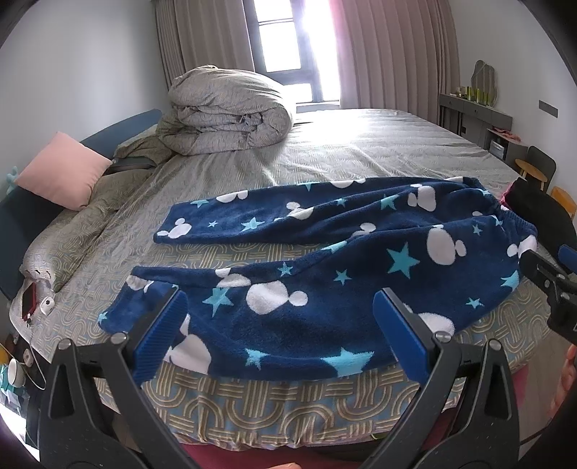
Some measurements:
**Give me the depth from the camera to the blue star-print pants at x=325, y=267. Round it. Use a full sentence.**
From where the picture was taken, the blue star-print pants at x=325, y=267 is about 32 centimeters away.

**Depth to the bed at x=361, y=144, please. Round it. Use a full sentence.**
Measured from the camera, the bed at x=361, y=144 is 83 centimeters away.

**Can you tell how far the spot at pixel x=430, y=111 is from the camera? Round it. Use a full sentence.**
The spot at pixel x=430, y=111 sits 202 centimeters from the camera.

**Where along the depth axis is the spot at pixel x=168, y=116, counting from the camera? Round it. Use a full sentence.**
In this image, the depth of the spot at pixel x=168, y=116 is roughly 88 centimeters.

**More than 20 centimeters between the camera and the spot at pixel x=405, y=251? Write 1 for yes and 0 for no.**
1

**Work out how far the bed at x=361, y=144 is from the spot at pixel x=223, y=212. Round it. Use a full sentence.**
The estimated distance from the spot at pixel x=223, y=212 to the bed at x=361, y=144 is 65 centimeters.

